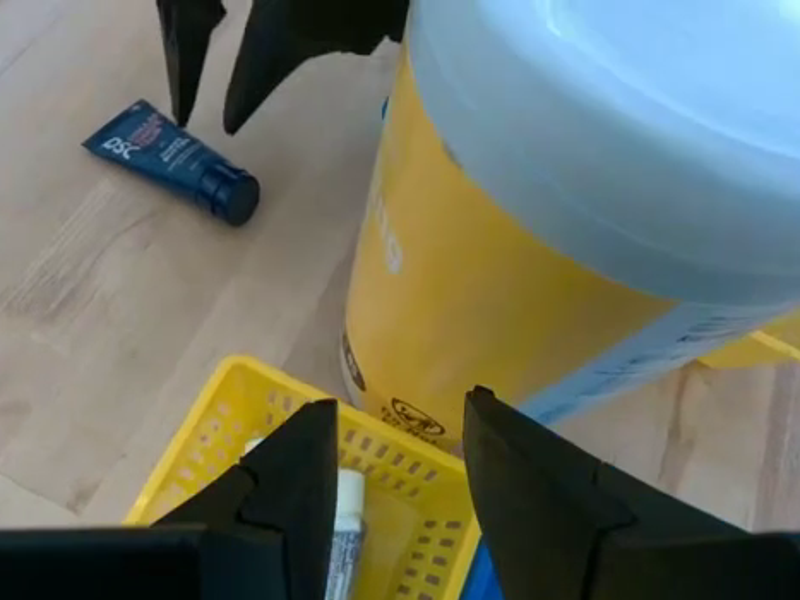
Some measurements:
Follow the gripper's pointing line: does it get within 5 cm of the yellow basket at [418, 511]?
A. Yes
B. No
B.
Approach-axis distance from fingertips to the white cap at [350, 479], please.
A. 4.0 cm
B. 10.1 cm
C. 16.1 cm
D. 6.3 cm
B.
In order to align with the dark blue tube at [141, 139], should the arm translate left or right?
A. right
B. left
B.
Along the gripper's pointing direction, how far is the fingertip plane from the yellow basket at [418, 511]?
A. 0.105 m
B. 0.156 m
A.
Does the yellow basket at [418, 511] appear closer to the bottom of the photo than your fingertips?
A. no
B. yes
B.
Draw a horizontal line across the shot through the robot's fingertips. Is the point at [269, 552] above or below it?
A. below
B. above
A.
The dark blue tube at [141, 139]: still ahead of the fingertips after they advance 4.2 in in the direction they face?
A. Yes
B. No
A.
